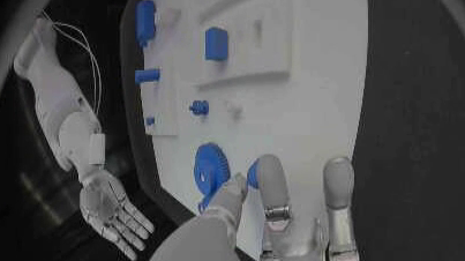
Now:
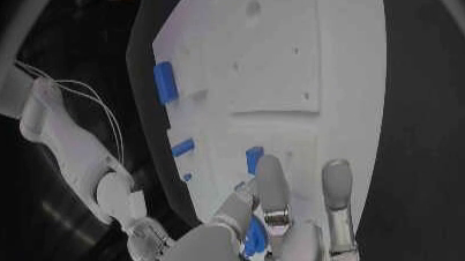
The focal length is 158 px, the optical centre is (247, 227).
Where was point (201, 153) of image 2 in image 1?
[165, 82]
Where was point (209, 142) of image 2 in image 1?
[175, 69]
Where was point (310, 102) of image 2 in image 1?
out of view
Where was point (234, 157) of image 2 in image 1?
[197, 70]
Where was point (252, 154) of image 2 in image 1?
[210, 33]
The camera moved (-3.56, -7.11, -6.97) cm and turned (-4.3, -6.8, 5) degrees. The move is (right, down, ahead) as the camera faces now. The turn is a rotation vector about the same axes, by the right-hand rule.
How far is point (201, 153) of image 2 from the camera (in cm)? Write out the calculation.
Match in image 1: (165, 82)
Lens distortion: too large to triangulate
Depth ≈ 24.1 cm
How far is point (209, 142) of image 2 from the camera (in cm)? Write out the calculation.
Match in image 1: (175, 69)
Lens distortion: too large to triangulate
Depth ≈ 23.0 cm
